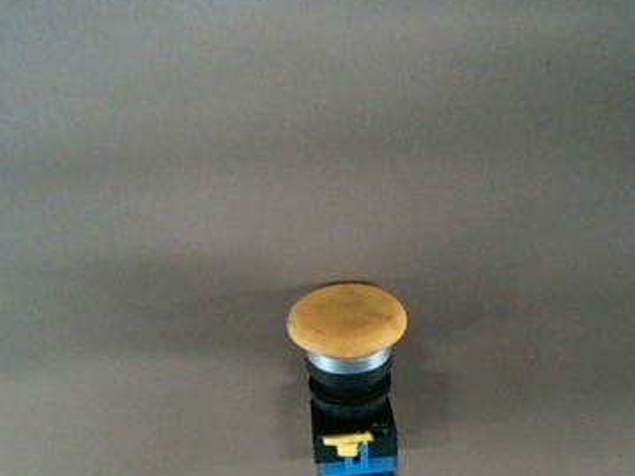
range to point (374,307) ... 22.4 centimetres
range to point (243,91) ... 20.9 centimetres
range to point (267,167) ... 22.0 centimetres
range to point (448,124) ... 21.6 centimetres
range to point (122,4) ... 19.8 centimetres
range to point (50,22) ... 19.9 centimetres
